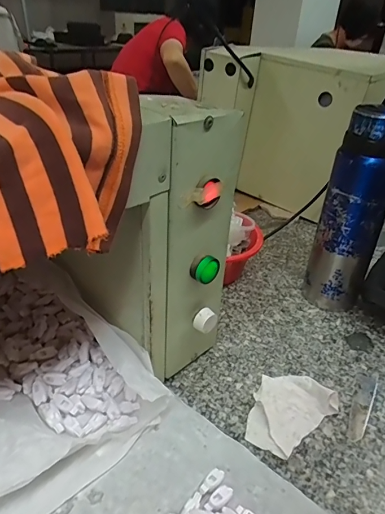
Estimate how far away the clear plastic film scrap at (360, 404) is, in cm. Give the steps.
Edge pixels: (372, 375), (354, 442)
Physical size: about 7.6 cm
Size in the image = sqrt((372 - 354)^2 + (442 - 375)^2) = 69 px
Focal length: about 390 px
Distance = focal length * physical size / size in the image = 390 * 7.6 / 69 = 43.0 cm
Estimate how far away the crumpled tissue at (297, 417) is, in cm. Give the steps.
Edge pixels: (309, 376), (271, 453)
Physical size: about 9.0 cm
Size in the image = sqrt((309 - 271)^2 + (453 - 376)^2) = 86 px
Distance = focal length * physical size / size in the image = 390 * 9.0 / 86 = 40.8 cm
